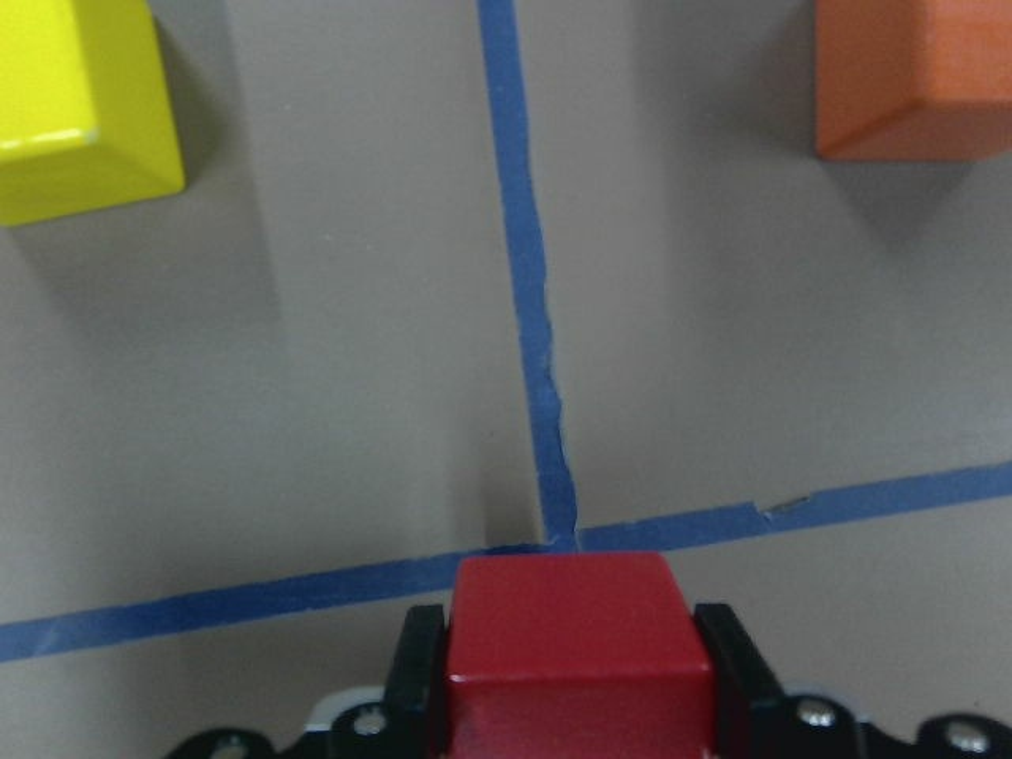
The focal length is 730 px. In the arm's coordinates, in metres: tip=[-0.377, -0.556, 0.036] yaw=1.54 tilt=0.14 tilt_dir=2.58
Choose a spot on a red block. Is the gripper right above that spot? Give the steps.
Red block: at (573, 647)
Going straight down, the gripper lands at: (567, 645)
Offset right in the image ≈ -0.002 m
Offset up in the image ≈ 0.007 m
Image right, in the arm's axes = (cos(yaw), sin(yaw)) = (cos(1.54), sin(1.54)) = (0.031, 1.000)
Image up, in the arm's axes = (-sin(yaw), cos(yaw)) = (-1.000, 0.031)
Move = offset right × image right + offset up × image up = -0.002 × (0.031, 1.000) + 0.007 × (-1.000, 0.031) = (-0.007, -0.002) m
Goal = tip + move = (-0.377, -0.556) + (-0.007, -0.002) = (-0.384, -0.558) m
Distance to move = √((-0.007)² + (-0.002)²) = 0.007 m
Lined up (within 0.02 m)? 0.007 < 0.02, so yes
